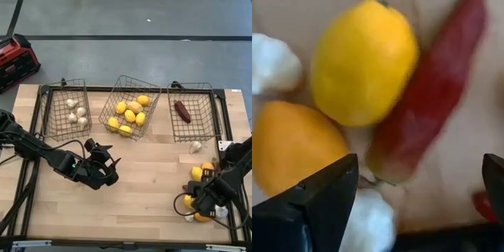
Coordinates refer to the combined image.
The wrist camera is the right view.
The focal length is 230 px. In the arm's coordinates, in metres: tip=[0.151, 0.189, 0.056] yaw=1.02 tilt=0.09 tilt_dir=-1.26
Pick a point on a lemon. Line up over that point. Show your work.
Lemon: at (362, 62)
Spot straight below the gripper: (422, 135)
Error right in the image ≈ -0.030 m
Error up in the image ≈ 0.046 m
Image right, in the arm's axes = (cos(yaw), sin(yaw)) = (cos(1.02), sin(1.02)) = (0.523, 0.852)
Image up, in the arm's axes = (-sin(yaw), cos(yaw)) = (-0.852, 0.523)
Move = error right × image right + error up × image up = -0.030 × (0.523, 0.852) + 0.046 × (-0.852, 0.523) = (-0.055, -0.002) m
New position = tip + move = (0.151, 0.189) + (-0.055, -0.002) = (0.096, 0.187) m
Distance to move = √((-0.055)² + (-0.002)²) = 0.055 m
Lined up before the move (within 0.02 m)? 0.055 ≥ 0.02, so no
